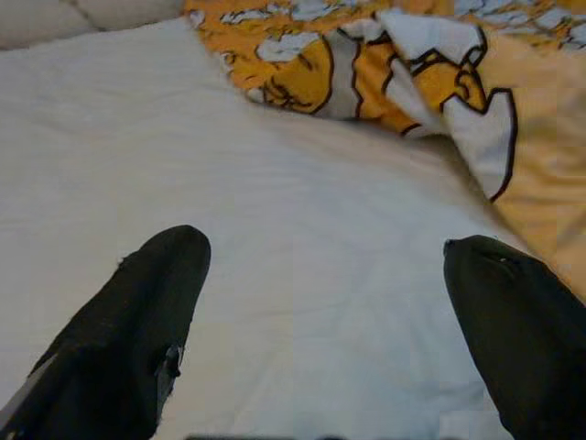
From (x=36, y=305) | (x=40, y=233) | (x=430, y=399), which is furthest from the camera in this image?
(x=40, y=233)

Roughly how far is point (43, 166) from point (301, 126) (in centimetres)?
35.3

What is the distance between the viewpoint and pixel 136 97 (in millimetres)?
646

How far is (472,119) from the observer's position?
371 millimetres

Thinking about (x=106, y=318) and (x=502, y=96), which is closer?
(x=106, y=318)

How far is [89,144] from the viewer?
53.4cm

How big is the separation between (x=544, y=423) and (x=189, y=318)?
7.2 centimetres

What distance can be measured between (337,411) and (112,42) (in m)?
0.99

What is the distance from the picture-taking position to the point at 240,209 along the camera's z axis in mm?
402

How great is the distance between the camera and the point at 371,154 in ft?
1.51

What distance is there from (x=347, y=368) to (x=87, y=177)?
1.301 feet

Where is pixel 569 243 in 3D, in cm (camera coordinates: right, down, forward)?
(23.5, 1.5, 31.3)

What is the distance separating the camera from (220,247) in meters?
0.36

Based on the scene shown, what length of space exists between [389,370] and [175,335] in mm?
234

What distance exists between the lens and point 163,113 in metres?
0.59

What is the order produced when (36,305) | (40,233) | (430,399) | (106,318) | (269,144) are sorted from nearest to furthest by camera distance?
(106,318)
(430,399)
(36,305)
(40,233)
(269,144)

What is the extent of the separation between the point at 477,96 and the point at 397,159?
0.11 meters

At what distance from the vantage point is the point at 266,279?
33.1 cm

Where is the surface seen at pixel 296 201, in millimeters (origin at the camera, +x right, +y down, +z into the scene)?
(2, -25, 405)

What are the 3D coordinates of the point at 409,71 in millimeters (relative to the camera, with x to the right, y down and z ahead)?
(130, -173, 414)

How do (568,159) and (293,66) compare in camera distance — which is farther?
(293,66)

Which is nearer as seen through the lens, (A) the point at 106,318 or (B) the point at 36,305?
(A) the point at 106,318

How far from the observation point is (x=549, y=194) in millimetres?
329
